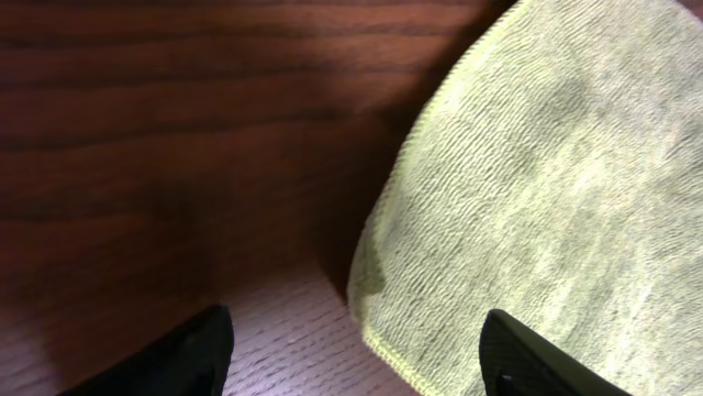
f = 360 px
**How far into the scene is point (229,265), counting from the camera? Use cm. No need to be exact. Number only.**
11

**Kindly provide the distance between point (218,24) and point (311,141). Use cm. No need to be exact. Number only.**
4

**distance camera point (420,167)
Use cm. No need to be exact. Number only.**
13

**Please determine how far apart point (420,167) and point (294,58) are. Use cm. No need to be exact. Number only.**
6

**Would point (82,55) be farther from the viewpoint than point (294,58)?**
No.

